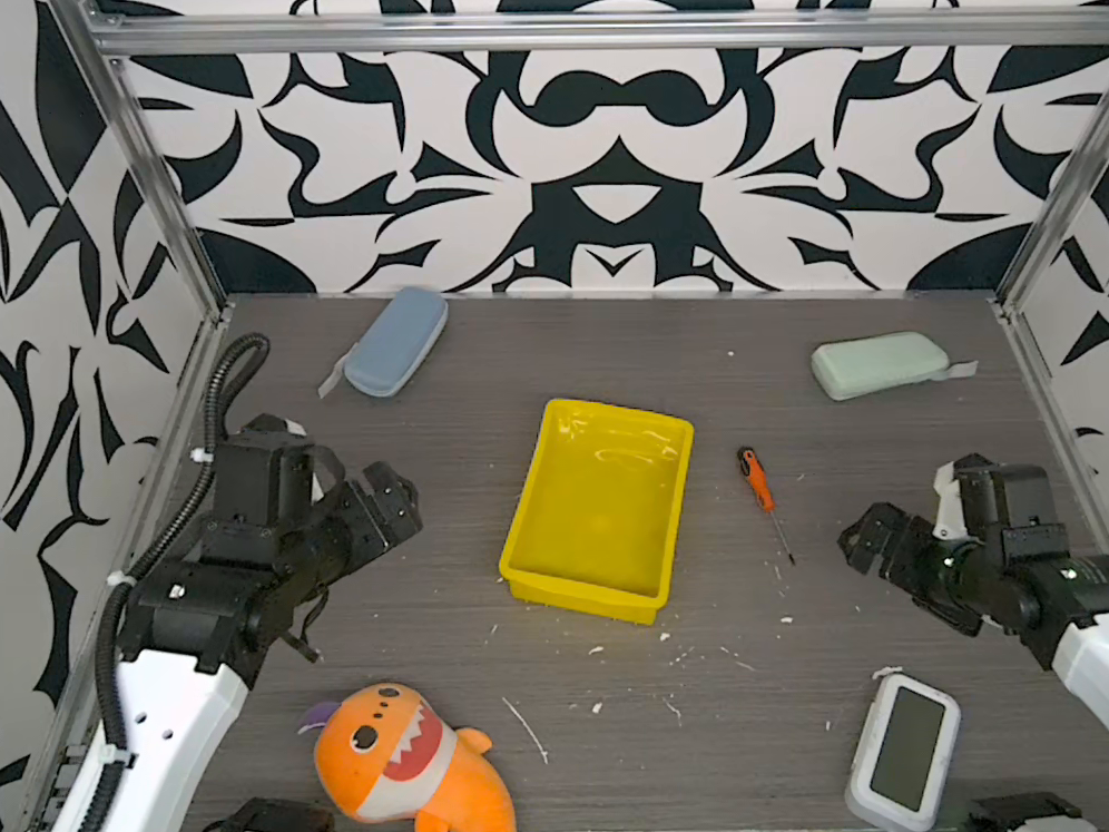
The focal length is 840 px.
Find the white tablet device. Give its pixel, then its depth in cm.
(908, 734), 80.3 cm
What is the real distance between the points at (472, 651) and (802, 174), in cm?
74.1
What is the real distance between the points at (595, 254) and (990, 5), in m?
0.57
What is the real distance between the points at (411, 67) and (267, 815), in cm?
79.5
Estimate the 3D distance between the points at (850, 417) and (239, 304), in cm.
88.2
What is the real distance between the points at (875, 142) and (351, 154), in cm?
68.3
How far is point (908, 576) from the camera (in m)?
0.74
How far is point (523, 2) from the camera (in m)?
0.94
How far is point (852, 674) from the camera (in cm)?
88.6
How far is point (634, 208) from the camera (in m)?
1.18
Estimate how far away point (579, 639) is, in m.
0.91
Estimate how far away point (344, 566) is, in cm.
67.3
